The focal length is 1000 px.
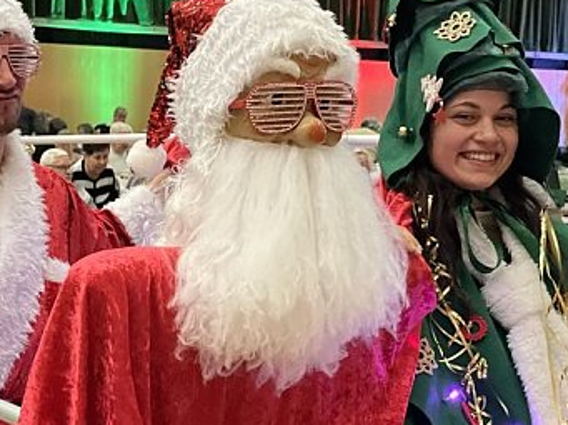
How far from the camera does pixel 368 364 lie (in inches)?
45.1

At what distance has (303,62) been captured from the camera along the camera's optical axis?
1114mm

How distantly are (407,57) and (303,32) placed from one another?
42 cm

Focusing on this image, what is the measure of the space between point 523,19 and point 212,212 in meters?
17.0

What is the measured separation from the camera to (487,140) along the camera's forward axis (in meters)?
1.42

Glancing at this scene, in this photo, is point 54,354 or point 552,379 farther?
point 552,379

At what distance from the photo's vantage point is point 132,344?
1.01 metres

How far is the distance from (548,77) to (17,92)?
17.0m

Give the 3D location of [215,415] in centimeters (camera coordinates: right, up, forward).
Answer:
(-7, -21, 104)

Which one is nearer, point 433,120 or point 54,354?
point 54,354

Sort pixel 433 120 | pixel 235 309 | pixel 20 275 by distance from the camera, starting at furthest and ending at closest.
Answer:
pixel 20 275, pixel 433 120, pixel 235 309

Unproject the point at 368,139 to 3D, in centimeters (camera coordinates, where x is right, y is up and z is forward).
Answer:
(15, 13, 179)

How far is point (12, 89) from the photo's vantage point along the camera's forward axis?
1845 mm

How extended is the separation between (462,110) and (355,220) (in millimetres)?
386

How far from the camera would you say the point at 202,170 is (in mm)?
1117

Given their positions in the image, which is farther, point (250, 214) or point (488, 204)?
point (488, 204)

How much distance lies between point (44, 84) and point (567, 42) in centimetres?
990

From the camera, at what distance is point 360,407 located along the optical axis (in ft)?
3.70

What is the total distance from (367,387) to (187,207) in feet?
0.95

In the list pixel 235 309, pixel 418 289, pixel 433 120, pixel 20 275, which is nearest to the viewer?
pixel 235 309

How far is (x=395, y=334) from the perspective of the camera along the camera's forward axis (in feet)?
3.85

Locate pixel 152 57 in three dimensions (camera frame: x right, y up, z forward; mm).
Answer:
(-1756, 2055, 13232)

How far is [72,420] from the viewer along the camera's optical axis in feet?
3.23
